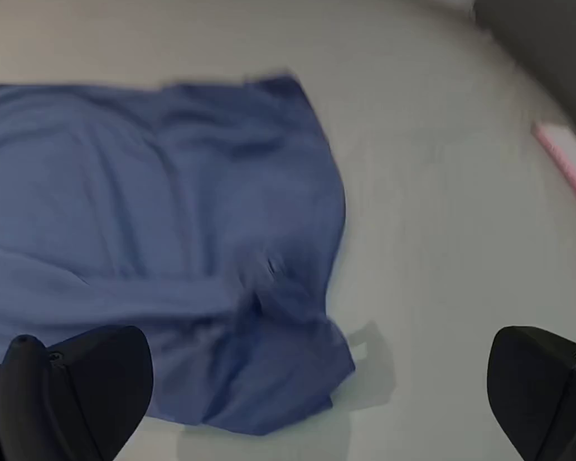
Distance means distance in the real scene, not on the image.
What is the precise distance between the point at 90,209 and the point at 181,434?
217 mm

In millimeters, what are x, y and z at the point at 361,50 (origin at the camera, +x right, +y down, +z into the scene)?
(131, -329, 504)

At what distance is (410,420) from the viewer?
8.55 inches

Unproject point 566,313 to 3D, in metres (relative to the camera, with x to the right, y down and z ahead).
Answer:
(0.322, 0.115, 0.272)

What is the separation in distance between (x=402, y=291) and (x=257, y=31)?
0.497 metres

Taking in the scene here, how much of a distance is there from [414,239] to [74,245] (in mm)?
332

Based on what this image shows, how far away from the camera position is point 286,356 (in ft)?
0.769

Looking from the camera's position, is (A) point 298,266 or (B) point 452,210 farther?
(B) point 452,210

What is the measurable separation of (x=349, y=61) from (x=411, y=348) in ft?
1.489

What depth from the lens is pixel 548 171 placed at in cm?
40.2

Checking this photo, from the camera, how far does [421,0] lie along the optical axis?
78.5 cm

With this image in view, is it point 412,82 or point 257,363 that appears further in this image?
point 412,82

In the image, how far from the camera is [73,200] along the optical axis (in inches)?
11.01

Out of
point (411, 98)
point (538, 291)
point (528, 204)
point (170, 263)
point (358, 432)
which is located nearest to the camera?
point (358, 432)

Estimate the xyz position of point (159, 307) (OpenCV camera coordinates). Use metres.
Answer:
(-0.103, 0.064, 0.239)

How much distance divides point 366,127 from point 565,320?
13.95 inches

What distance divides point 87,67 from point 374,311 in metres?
0.525

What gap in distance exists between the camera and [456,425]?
0.214 m

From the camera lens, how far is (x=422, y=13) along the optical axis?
2.308 feet

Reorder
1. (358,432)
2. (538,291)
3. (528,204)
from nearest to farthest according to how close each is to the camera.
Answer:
(358,432), (538,291), (528,204)

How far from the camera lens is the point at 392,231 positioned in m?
0.308

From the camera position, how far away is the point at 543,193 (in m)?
0.370
